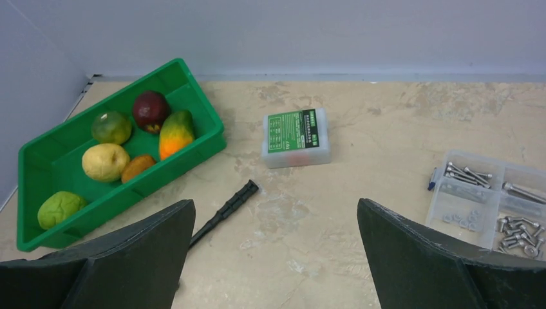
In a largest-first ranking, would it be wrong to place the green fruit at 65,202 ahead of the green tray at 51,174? Yes
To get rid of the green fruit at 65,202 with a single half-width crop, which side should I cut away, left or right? Left
